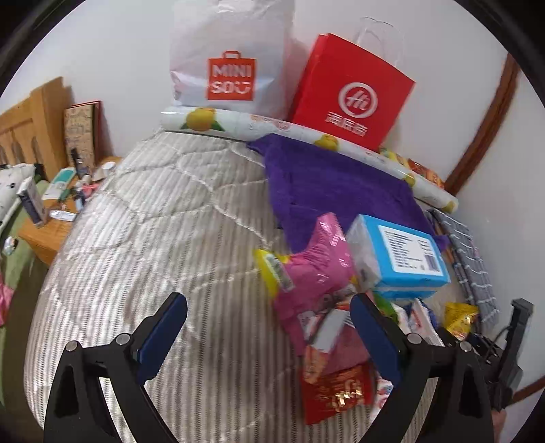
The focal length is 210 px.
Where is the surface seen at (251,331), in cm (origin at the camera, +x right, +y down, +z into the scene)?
(-1.5, 8.3, 17.2)

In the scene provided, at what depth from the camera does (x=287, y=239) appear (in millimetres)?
230

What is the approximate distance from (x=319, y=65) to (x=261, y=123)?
16.9 cm

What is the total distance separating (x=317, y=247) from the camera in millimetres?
184

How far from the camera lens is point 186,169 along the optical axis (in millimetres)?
286

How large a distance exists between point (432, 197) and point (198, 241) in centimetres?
61.6

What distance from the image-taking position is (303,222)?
0.230 meters

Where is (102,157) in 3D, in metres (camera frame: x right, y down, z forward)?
(-0.557, -0.263, 0.499)

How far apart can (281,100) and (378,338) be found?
0.430 meters

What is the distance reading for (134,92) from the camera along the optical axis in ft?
1.255

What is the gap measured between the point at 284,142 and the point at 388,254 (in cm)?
26.9

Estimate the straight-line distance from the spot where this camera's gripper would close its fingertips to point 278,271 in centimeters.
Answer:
4.6

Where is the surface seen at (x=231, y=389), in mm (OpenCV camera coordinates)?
(-30, 122, 133)

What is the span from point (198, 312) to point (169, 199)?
0.488 ft

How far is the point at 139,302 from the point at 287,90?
17.69 inches

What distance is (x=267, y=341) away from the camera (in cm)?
16.8

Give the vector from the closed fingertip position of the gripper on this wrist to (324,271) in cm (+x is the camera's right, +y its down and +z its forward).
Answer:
(4.5, -0.6, 3.5)

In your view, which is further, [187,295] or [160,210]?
[160,210]

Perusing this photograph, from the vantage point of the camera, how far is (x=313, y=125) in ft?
1.314

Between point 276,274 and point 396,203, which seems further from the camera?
point 396,203

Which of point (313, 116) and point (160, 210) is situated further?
point (313, 116)

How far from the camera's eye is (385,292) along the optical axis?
0.204 metres

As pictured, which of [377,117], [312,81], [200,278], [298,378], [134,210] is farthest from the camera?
[377,117]

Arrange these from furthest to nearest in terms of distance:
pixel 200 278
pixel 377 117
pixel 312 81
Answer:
pixel 377 117 → pixel 312 81 → pixel 200 278

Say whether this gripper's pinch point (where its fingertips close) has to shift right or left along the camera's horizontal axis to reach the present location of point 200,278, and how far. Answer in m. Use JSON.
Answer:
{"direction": "left", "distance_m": 0.064}

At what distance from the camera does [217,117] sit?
0.327 m

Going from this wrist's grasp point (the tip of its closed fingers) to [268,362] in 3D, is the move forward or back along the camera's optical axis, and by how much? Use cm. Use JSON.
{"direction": "forward", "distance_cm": 2.6}
